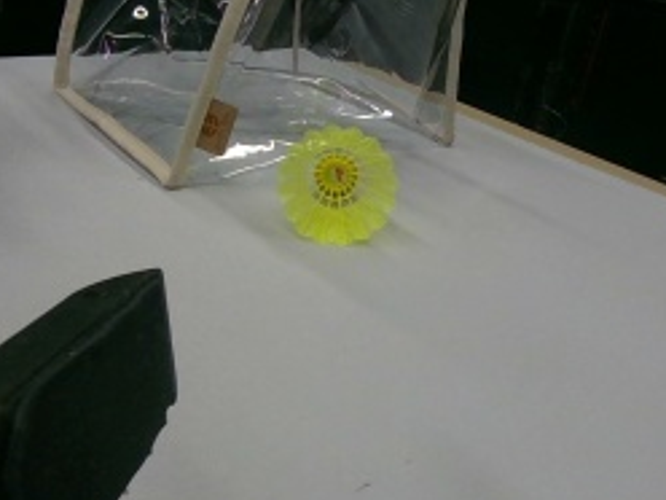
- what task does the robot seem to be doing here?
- Looks like it's going to pick up the shuttlecock, possibly to put it in the clear bag.
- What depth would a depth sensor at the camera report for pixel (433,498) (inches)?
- Pixel (433,498) sits about 7.6 inches away.
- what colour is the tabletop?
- white or light grey
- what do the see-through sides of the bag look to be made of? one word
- plastic
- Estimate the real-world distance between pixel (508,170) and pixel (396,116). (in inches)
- roughly 4.5 inches
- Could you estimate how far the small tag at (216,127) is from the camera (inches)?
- It's roughly 14.3 inches from the lens.
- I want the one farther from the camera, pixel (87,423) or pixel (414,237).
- My answer is pixel (414,237).
